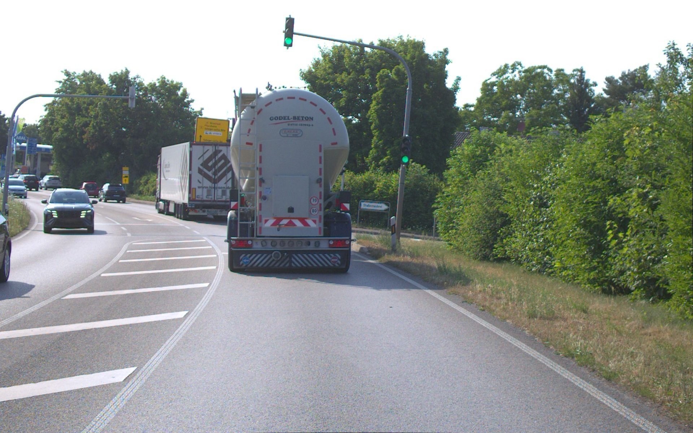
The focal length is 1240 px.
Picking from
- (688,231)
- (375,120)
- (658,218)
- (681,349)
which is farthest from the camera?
(375,120)

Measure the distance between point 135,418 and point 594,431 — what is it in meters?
3.13

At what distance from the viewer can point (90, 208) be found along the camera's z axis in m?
47.1

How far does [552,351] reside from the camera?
41.5 feet

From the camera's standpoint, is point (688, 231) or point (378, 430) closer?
point (378, 430)

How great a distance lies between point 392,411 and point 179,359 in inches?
131

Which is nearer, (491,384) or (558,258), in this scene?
(491,384)

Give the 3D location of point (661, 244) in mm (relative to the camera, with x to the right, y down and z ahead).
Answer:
(4351, 440, 16938)

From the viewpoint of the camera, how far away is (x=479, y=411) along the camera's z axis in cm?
909

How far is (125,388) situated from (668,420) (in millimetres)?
4207

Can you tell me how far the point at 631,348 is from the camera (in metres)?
12.4

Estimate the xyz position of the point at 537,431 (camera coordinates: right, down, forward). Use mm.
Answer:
(1312, 1474, 8367)

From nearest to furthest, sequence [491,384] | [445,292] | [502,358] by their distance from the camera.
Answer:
1. [491,384]
2. [502,358]
3. [445,292]

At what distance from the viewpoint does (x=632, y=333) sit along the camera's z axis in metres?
14.0

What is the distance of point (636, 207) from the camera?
19683 mm

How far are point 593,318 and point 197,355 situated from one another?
602cm

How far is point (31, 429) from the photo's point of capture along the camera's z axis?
8164 mm

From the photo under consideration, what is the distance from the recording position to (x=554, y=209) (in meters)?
25.5

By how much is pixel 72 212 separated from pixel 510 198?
2140 cm

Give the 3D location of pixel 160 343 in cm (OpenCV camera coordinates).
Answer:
(-191, 136, 1288)

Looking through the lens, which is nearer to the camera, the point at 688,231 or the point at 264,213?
the point at 688,231

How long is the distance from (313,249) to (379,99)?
45327 millimetres

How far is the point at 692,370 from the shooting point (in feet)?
36.3
